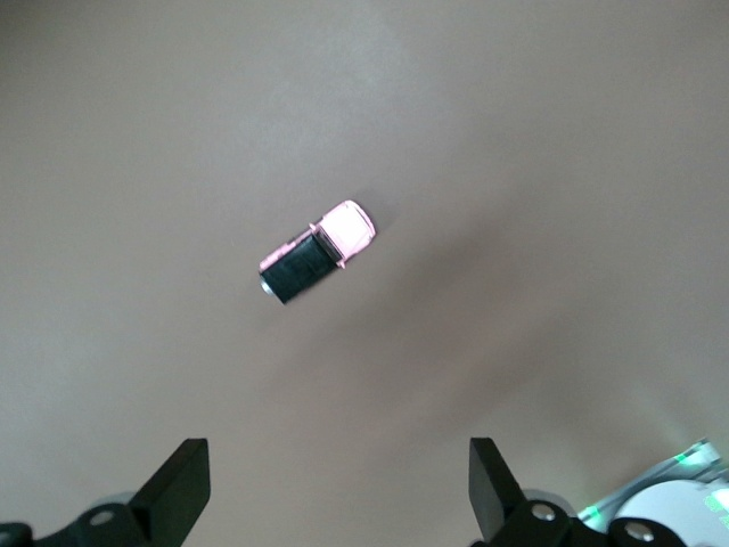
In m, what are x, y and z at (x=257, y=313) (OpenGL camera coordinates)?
(-0.127, -0.041, -0.509)

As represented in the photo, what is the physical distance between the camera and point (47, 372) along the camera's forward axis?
0.53 m

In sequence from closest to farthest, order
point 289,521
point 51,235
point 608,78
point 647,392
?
point 608,78 → point 51,235 → point 647,392 → point 289,521

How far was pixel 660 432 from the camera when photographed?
550mm

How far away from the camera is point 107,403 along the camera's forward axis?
0.54 m

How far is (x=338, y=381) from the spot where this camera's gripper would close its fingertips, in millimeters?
372

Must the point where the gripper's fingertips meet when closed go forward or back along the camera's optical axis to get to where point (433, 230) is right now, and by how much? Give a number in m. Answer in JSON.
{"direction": "forward", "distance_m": 0.321}

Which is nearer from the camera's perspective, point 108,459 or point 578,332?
point 578,332

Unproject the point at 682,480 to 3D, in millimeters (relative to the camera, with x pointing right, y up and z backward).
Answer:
(406, -261, -565)

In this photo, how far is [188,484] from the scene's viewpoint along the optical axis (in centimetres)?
13.5

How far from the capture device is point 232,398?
53.6 centimetres

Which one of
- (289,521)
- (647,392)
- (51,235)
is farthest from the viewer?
(289,521)

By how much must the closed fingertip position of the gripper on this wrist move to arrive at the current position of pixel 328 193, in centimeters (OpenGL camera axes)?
(-3.2, 15.4, -31.0)

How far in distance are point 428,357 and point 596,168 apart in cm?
27.7

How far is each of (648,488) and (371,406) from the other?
1.245ft

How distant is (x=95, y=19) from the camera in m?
0.43

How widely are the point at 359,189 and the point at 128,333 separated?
1.041ft

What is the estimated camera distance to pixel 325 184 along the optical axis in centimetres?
47.2

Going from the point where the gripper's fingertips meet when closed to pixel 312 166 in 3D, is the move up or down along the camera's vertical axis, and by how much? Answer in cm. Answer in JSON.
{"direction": "up", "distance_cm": 18.0}

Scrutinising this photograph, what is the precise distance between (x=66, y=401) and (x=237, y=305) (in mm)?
251

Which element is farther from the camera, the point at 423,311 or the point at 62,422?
the point at 62,422

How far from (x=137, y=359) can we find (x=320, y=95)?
0.37 metres

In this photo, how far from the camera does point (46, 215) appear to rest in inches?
18.83

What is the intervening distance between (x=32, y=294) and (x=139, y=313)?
12.2cm

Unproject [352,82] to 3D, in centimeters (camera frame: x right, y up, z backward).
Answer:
(-1.6, 19.8, -44.6)

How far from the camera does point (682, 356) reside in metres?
0.52

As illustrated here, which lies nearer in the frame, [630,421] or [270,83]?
[270,83]
